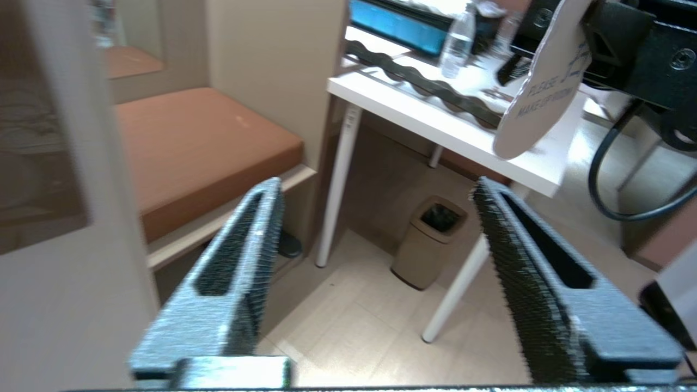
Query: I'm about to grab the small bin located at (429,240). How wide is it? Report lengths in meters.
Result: Just about 0.159 meters.
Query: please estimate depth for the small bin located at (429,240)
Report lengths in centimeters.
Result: 121.8 centimeters, roughly.
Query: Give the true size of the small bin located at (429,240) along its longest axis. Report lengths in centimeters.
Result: Somewhere around 35.0 centimeters.
